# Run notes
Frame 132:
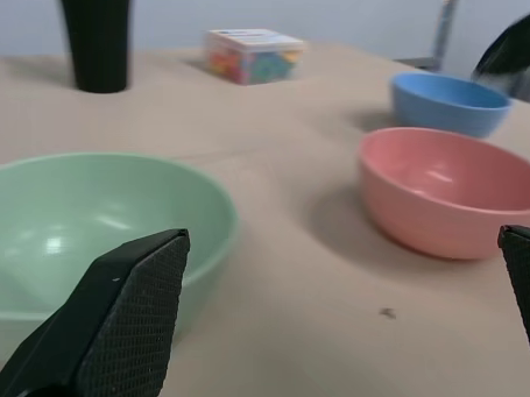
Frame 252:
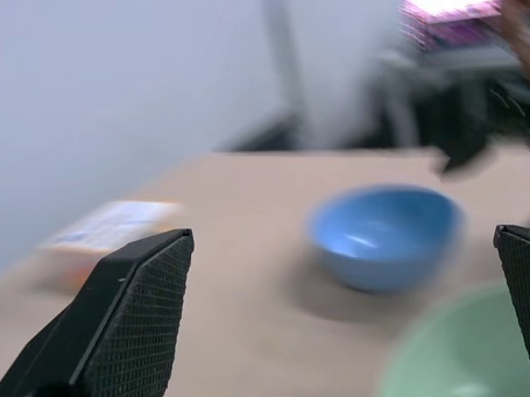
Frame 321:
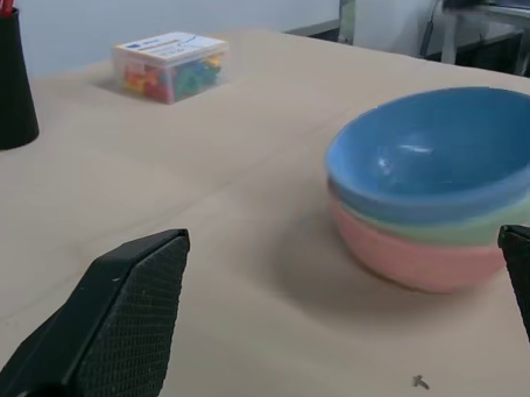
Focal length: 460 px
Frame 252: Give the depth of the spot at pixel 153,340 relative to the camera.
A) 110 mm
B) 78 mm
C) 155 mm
B
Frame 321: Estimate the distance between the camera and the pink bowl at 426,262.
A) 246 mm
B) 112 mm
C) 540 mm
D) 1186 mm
A
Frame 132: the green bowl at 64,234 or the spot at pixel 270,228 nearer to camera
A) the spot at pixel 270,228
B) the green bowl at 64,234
B
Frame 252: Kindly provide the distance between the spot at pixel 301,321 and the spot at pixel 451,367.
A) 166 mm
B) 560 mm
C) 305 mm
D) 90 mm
A
